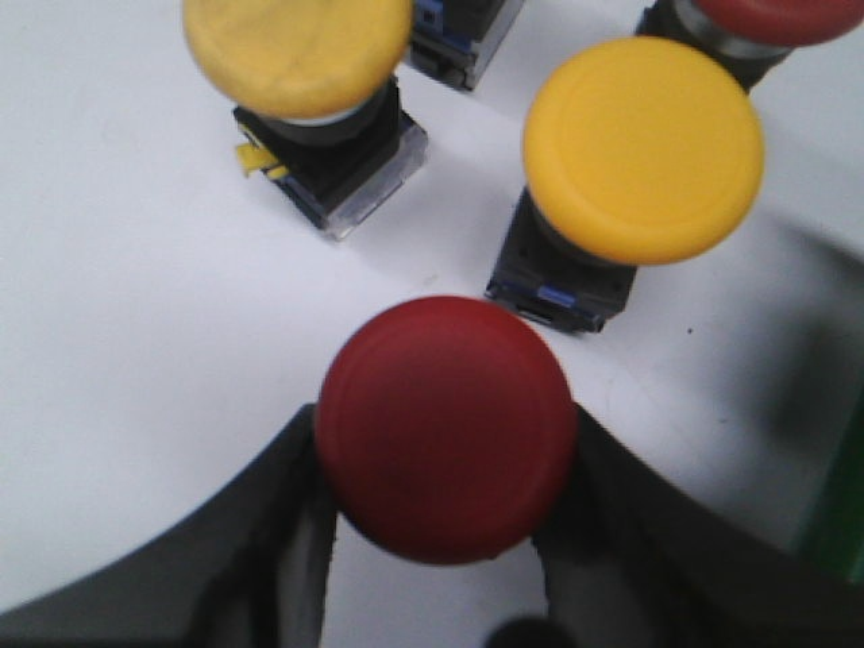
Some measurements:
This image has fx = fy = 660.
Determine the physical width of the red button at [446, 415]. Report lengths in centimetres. Around 3.9 cm.
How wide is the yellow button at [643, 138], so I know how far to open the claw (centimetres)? Around 3.7 cm.
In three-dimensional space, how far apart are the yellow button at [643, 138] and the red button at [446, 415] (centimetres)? Around 5.3 cm.
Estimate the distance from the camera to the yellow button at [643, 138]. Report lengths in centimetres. Around 10.4 cm.
